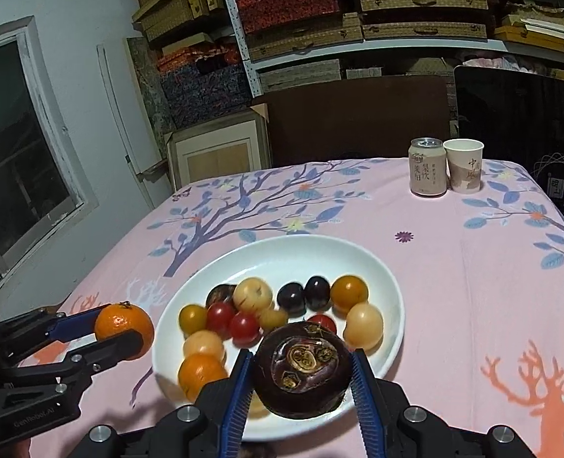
| the surface at (66, 219) depth | 1.2 metres |
| more remote of the dark chestnut at (302, 374) and the surface at (264, 107) | the surface at (264, 107) |
| more distant of the surface at (90, 398) / the surface at (404, 129) | the surface at (404, 129) |
